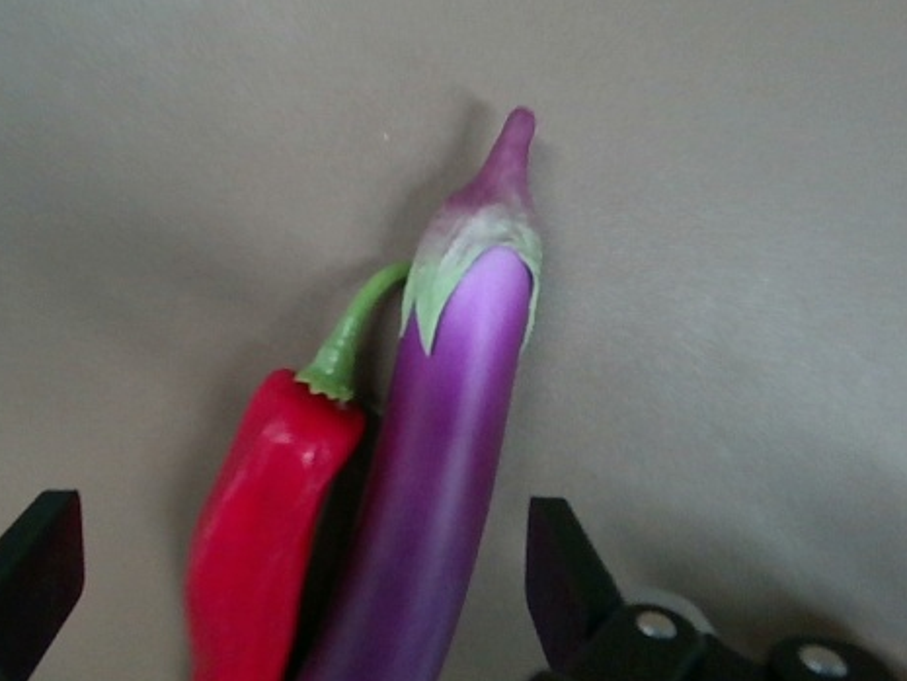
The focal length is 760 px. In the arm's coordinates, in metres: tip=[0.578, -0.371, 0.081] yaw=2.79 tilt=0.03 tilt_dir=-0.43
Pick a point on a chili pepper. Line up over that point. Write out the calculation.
Chili pepper: pixel (260, 531)
Where the gripper would land: (320, 468)
Gap right in the image ≈ -0.018 m
Gap up in the image ≈ -0.018 m
Image right, in the arm's axes = (cos(yaw), sin(yaw)) = (cos(2.79), sin(2.79)) = (-0.939, 0.344)
Image up, in the arm's axes = (-sin(yaw), cos(yaw)) = (-0.344, -0.939)
Move = gap right * image right + gap up * image up = -0.018 * (-0.939, 0.344) + (-0.018) * (-0.344, -0.939) = (0.023, 0.011) m
New position = tip + move = (0.578, -0.371) + (0.023, 0.011) = (0.601, -0.360) m
Distance to move = sqrt(0.023^2 + 0.011^2) = 0.025 m
Already lined up (within 0.02 m)? 0.025 >= 0.02, so no
